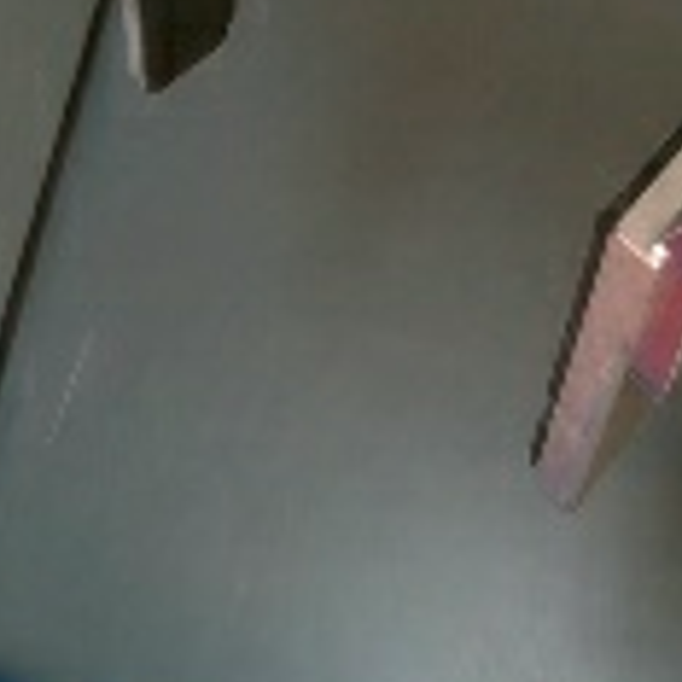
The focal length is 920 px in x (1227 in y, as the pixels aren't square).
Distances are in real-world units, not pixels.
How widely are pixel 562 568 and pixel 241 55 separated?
155mm

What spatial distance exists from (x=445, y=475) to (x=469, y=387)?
0.019m

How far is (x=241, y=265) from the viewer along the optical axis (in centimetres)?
27.4

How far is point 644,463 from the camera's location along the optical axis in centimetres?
22.4

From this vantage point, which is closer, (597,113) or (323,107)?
(597,113)

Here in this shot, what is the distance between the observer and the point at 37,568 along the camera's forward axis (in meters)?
0.270

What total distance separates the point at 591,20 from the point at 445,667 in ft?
0.451

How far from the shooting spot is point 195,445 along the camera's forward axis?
264 mm

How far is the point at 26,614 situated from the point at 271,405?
0.089 metres

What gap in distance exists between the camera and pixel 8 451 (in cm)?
28.4

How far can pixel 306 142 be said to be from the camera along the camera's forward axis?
27.7cm

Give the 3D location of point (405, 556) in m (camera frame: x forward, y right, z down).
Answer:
(0.236, 0.017, 0.042)

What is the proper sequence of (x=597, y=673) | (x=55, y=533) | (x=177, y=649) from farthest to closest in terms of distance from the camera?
(x=55, y=533) → (x=177, y=649) → (x=597, y=673)

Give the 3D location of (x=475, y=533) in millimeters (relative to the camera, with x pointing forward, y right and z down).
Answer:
(232, 34, 37)

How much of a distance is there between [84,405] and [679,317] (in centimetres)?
20.7

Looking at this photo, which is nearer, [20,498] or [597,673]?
[597,673]

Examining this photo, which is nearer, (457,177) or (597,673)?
(597,673)

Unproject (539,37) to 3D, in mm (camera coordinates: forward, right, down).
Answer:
(261, 55, -63)

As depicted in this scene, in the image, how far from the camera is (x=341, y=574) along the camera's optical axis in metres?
0.241

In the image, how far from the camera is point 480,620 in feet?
0.744

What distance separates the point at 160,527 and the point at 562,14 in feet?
0.516

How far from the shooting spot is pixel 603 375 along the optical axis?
0.120m

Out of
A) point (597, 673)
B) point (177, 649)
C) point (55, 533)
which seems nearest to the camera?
point (597, 673)
